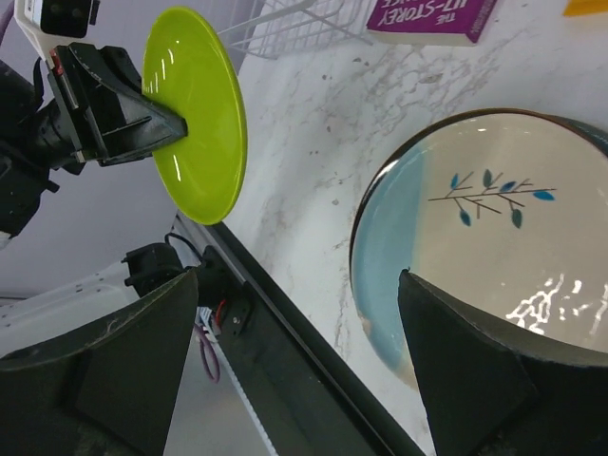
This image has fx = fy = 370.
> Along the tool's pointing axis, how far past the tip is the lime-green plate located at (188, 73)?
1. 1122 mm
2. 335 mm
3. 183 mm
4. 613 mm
3
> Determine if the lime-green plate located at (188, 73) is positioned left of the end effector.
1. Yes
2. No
1
